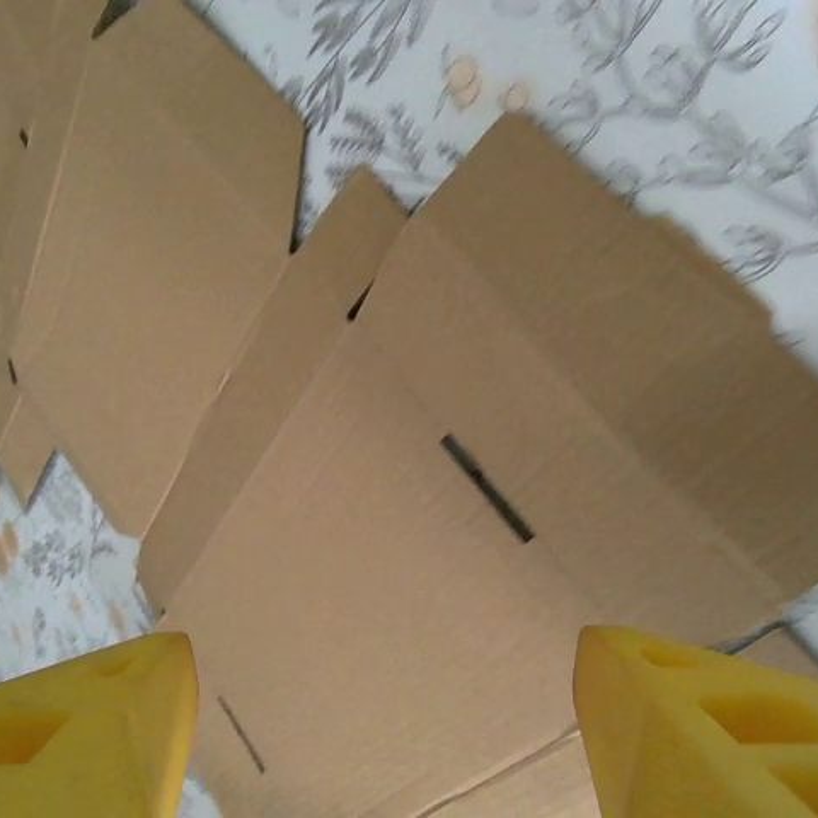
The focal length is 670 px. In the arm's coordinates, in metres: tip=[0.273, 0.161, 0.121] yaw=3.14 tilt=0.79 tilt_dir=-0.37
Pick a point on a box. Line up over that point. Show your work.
Box: pixel (510, 512)
Where the gripper would land: (670, 487)
Offset right in the picture: about -0.046 m
Offset up in the picture: about -0.016 m
Picture right, in the arm's axes = (cos(yaw), sin(yaw)) = (cos(3.14), sin(3.14)) = (-1.000, 0.002)
Picture up, in the arm's axes = (-sin(yaw), cos(yaw)) = (-0.002, -1.000)
Move = offset right * picture right + offset up * picture up = -0.046 * (-1.000, 0.002) + (-0.016) * (-0.002, -1.000) = (0.046, 0.016) m
Target = tip + move = (0.273, 0.161) + (0.046, 0.016) = (0.319, 0.177) m
Length of the move = sqrt(0.046^2 + 0.016^2) = 0.049 m
Lined up to begin with (within 0.02 m)? 0.049 >= 0.02, so no
